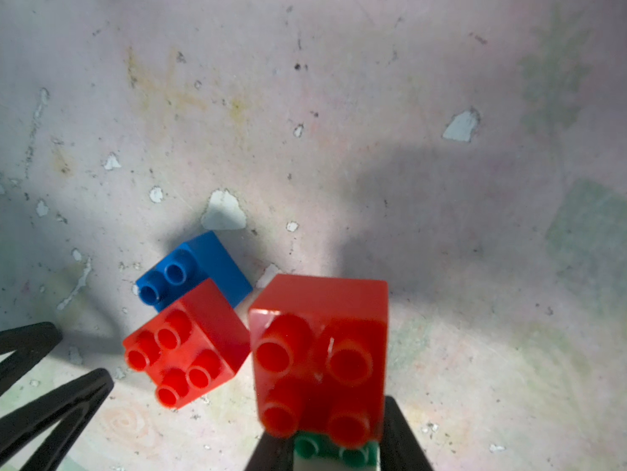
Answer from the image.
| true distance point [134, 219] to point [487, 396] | 17 cm |
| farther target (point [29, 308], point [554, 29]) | point [29, 308] |
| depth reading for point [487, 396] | 12 cm |
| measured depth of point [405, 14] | 9 cm |
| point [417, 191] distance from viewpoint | 10 cm |
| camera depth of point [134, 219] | 13 cm |
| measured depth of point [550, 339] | 11 cm |
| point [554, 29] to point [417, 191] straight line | 6 cm |
